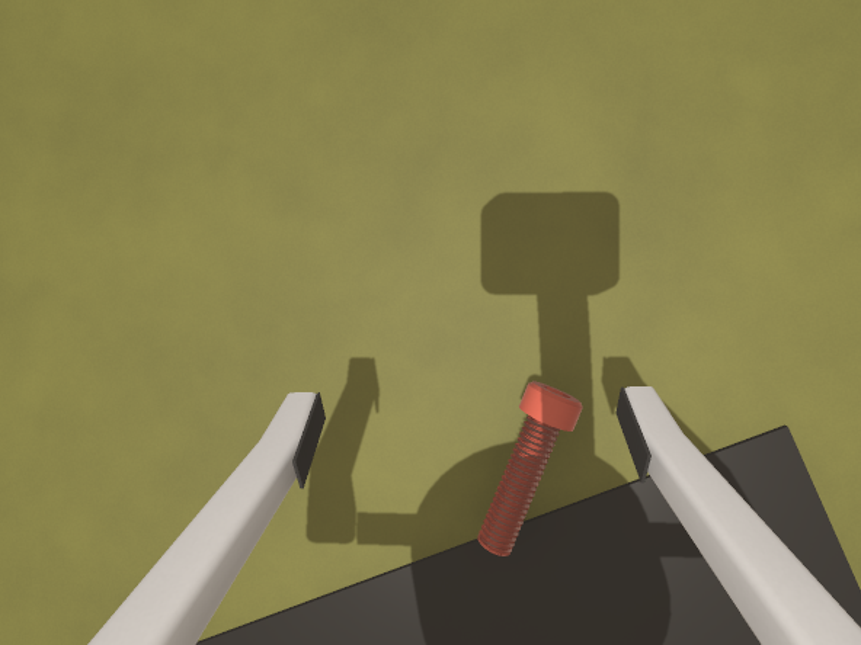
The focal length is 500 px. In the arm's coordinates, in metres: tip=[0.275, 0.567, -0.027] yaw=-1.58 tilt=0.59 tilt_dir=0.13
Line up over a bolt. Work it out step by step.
Bolt: at (527, 464)
Going straight down, the gripper lands at: (481, 379)
Gap right in the picture ≈ 0.015 m
Gap up in the picture ≈ -0.024 m
Picture right, in the arm's axes = (cos(yaw), sin(yaw)) = (cos(-1.58), sin(-1.58)) = (-0.009, -1.000)
Picture up, in the arm's axes = (-sin(yaw), cos(yaw)) = (1.000, -0.009)
Move = gap right · picture right + gap up · picture up = 0.015 · (-0.009, -1.000) + (-0.024) · (1.000, -0.009) = (-0.024, -0.015) m
Target = tip + move = (0.275, 0.567) + (-0.024, -0.015) = (0.251, 0.552) m
Length of the move = √((-0.024)² + (-0.015)²) = 0.028 m
Already lined up (within 0.02 m)? 0.028 ≥ 0.02, so no
